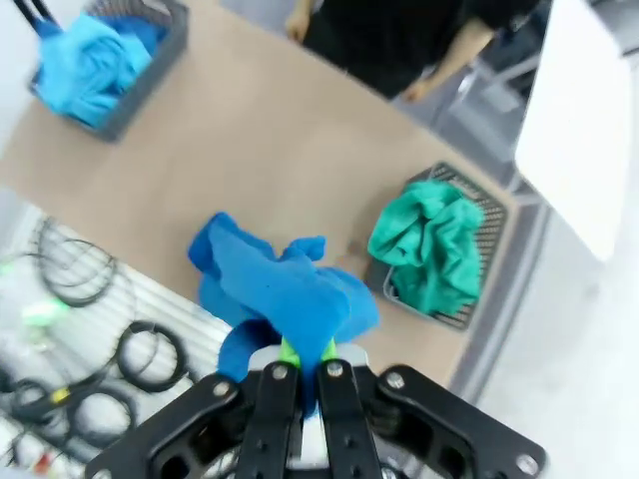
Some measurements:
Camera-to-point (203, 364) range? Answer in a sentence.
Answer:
From where the picture was taken, point (203, 364) is about 82.1 cm away.
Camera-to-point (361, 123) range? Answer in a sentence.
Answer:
From where the picture was taken, point (361, 123) is about 77.8 cm away.
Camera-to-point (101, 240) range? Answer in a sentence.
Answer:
From where the picture was taken, point (101, 240) is about 63.7 cm away.
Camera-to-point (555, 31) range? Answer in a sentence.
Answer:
From where the picture was taken, point (555, 31) is about 100.7 cm away.
